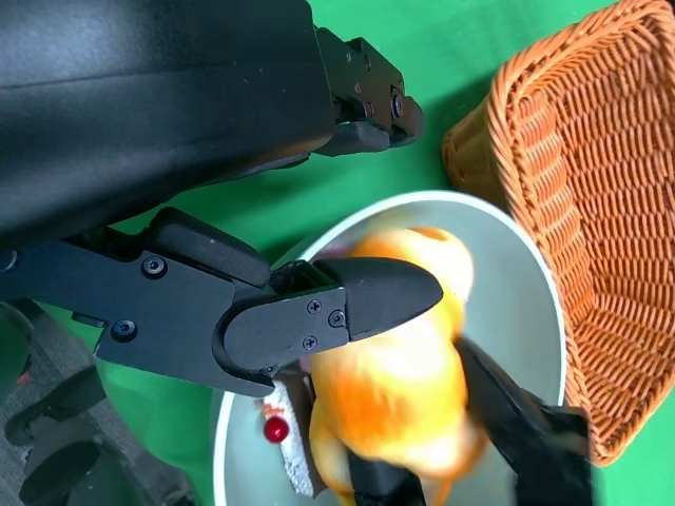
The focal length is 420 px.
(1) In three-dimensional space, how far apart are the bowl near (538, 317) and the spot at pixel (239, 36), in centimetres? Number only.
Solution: 23.1
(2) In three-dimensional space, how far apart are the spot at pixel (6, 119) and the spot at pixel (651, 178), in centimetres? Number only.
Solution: 40.6
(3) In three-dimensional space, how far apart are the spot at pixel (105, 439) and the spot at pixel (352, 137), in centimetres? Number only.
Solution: 62.8
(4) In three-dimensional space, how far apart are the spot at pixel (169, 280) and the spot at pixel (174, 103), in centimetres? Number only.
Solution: 4.3
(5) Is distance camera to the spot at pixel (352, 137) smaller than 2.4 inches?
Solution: No.
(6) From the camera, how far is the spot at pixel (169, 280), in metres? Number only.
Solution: 0.096
